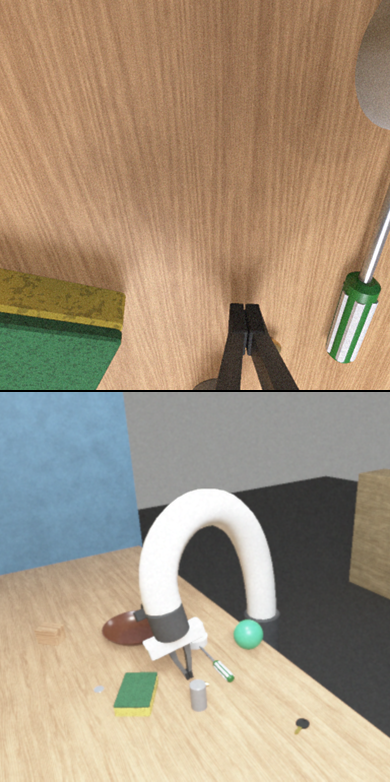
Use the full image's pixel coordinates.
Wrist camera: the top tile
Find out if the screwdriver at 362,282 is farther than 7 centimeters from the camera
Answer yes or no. yes
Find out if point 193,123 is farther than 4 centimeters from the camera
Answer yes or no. yes
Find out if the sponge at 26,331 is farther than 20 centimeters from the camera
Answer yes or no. no
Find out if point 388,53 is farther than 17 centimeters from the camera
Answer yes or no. no
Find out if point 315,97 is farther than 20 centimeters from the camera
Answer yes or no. no
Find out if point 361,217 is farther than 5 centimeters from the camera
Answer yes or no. yes
